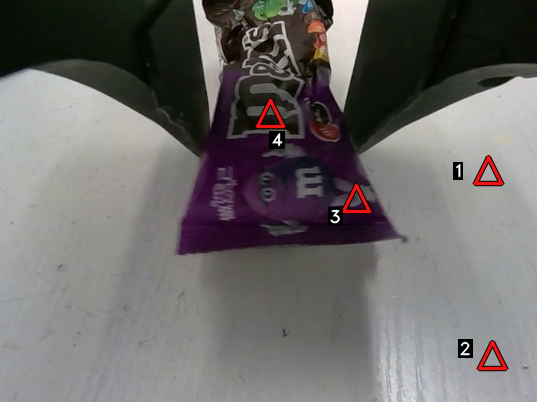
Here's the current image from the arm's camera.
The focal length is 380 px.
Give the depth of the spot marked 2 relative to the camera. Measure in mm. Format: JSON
{"result_mm": 96}
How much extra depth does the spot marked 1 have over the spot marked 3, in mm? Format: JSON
{"result_mm": 42}
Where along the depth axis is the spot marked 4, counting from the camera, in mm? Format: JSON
{"result_mm": 116}
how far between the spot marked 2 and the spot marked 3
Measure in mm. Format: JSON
{"result_mm": 52}
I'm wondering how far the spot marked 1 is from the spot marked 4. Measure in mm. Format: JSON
{"result_mm": 88}
